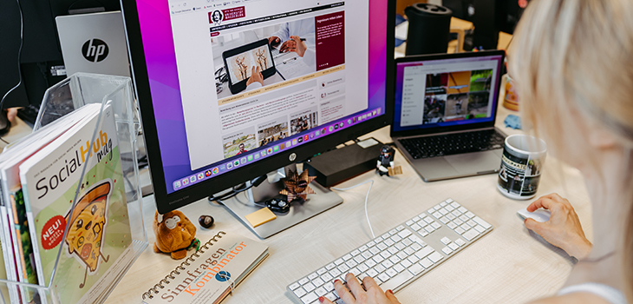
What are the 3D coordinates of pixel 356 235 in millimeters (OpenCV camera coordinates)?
(79, 163, 901)

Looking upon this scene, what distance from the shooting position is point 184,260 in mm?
831

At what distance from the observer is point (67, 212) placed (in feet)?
2.14

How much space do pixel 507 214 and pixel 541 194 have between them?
128 millimetres

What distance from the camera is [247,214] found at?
0.95 meters

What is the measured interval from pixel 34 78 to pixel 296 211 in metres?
0.70

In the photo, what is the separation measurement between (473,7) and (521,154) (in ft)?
3.17

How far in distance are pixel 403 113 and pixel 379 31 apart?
11.4 inches

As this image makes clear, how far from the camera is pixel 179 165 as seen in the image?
784 mm

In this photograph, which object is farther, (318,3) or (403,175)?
(403,175)

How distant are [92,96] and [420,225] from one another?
65 cm

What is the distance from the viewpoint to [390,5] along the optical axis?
0.95m

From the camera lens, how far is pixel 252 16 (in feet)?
2.53

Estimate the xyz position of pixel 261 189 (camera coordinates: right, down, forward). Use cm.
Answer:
(-12, 8, 98)

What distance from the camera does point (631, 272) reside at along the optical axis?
0.49 m

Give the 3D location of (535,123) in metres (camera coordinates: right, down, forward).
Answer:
(0.25, -0.03, 0.54)

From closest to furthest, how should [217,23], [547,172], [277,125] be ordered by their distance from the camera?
[217,23]
[277,125]
[547,172]

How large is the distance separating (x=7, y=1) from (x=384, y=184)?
2.96ft

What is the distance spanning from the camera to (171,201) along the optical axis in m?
0.80

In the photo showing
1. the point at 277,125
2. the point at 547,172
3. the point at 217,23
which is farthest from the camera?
the point at 547,172

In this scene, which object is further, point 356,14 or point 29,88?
point 29,88

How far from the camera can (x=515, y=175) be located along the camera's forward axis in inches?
38.8

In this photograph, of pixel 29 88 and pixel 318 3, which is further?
pixel 29 88
